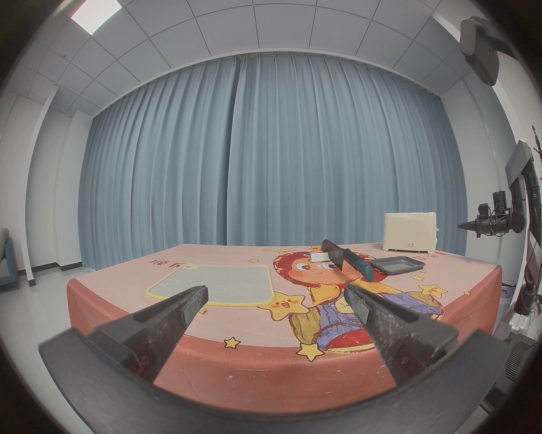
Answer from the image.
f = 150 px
Operator: Okay, pixel (394, 196) versus the cutting board seen at (218, 282): which one's closer to the camera?
Robot: The cutting board seen at (218, 282).
Operator: Which is the more faraway one, pixel (325, 324) or pixel (146, 271)?
Robot: Pixel (146, 271).
Operator: Say the depth of pixel (190, 93). Measure in inches.
Robot: 48.1in.
Operator: I'm checking: pixel (402, 174) further than 80in from the camera?
Robot: No.
Operator: What is the depth value of pixel (188, 176), in inches?
Robot: 47.3in.
Operator: Estimate the distance that separates pixel (189, 175) and pixel (394, 196). Measure in inches.
Robot: 75.1in.
Operator: Please determine how far apart pixel (325, 324) and the cutting board seen at (218, 282) are. Measure in inches.
Robot: 9.3in.
